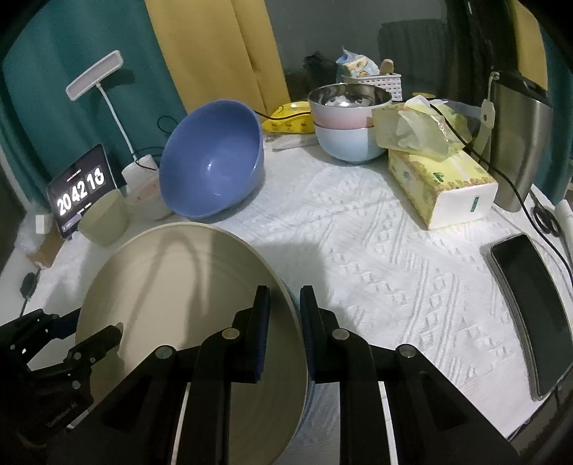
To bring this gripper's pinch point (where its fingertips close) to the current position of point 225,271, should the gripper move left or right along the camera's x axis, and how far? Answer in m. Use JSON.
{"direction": "left", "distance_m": 0.042}

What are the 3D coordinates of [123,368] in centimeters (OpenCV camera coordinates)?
(-13.2, 11.1, 11.9)

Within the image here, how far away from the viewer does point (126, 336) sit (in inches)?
5.34

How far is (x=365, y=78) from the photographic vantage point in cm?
30.4

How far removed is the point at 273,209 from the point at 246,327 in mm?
207

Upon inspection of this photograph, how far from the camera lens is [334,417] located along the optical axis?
107mm

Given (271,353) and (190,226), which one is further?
(190,226)

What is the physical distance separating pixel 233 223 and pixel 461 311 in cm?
27.1

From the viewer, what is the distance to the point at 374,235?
20.7 cm

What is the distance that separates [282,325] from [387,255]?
0.408 ft

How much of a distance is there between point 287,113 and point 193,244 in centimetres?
34.0

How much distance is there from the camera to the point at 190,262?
158 mm

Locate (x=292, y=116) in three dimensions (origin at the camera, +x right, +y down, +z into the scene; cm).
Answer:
(1.5, -21.4, 36.4)

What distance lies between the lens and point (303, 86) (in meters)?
0.621

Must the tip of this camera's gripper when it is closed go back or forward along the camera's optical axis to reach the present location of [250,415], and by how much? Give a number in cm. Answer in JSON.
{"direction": "back", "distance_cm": 3.2}

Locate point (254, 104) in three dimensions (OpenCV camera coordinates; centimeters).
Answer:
(-6.3, -28.1, 41.9)

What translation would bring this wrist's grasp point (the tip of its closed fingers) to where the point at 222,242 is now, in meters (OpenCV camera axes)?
(-0.043, -0.030, 0.018)

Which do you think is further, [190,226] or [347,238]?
[347,238]

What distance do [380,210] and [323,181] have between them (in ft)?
0.317

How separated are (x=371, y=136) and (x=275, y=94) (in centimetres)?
27.0

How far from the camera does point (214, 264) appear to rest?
15.2cm

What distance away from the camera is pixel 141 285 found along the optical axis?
0.509 feet

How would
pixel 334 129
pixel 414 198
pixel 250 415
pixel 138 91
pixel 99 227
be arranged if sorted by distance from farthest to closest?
pixel 138 91, pixel 99 227, pixel 334 129, pixel 414 198, pixel 250 415

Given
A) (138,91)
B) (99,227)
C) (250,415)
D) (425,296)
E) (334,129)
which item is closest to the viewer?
(250,415)

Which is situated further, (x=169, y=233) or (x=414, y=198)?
(x=414, y=198)

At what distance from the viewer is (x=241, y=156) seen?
319 mm

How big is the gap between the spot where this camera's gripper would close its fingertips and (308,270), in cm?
7.5
